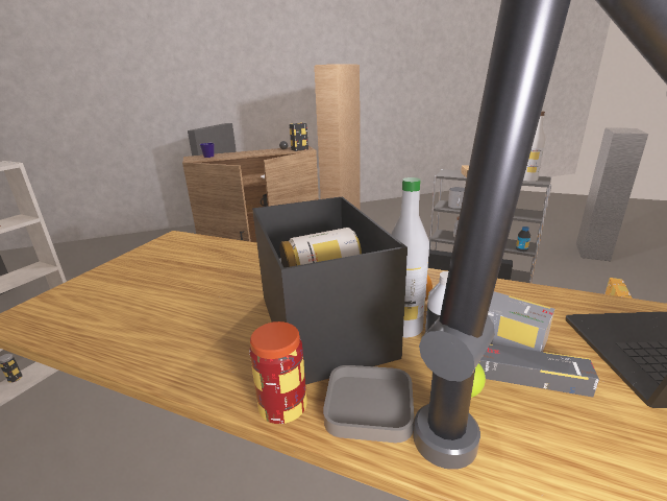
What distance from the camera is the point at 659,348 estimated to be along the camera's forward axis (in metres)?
0.675

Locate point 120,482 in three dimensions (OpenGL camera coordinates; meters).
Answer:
(-0.794, -0.864, -1.429)

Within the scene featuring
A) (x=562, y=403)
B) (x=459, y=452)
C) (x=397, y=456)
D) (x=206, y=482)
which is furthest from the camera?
(x=206, y=482)

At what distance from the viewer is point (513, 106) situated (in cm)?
31.6

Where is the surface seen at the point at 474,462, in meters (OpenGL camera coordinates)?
(0.185, -0.278, -0.503)

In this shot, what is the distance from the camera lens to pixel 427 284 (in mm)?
814

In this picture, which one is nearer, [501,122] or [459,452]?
[501,122]

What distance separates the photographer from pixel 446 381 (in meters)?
0.460

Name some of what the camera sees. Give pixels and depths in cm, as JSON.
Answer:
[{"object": "box", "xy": [540, 370], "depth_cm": 60.1}, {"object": "tray", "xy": [369, 404], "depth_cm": 59.3}, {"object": "jar", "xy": [278, 372], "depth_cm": 52.3}]

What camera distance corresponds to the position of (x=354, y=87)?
256.1cm

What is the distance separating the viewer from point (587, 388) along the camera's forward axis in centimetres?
59.1

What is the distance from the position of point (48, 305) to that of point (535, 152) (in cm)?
187.0

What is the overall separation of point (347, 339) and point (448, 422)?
0.669ft

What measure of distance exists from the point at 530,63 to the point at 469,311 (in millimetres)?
239

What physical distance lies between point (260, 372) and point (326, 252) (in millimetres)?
233

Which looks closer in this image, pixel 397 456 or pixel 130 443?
pixel 397 456

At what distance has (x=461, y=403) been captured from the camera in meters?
0.469

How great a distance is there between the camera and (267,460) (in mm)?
1490
